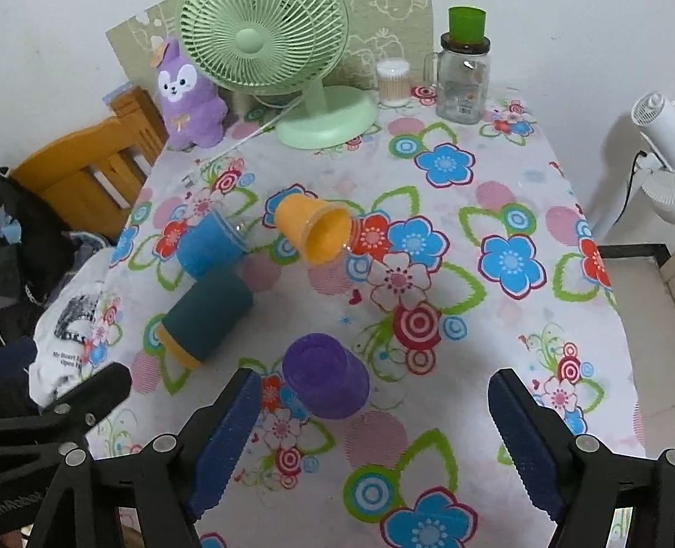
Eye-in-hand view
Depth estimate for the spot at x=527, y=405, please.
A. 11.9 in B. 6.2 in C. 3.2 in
C. 3.2 in
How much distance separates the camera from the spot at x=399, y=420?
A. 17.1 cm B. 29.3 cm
B. 29.3 cm
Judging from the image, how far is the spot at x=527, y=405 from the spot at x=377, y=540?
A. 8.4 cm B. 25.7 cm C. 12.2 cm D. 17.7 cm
B. 25.7 cm
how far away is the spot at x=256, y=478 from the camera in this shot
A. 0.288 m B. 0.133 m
A. 0.288 m
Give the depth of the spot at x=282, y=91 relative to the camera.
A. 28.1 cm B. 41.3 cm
B. 41.3 cm
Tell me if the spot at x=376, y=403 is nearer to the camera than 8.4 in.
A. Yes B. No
B. No
